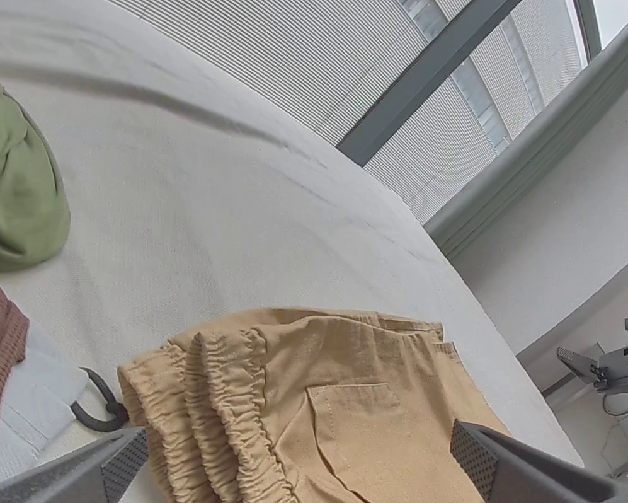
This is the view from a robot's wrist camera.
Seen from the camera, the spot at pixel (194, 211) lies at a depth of 28 centimetres.
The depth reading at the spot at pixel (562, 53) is 143 centimetres.
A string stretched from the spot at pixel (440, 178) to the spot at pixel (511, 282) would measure 80 centimetres.
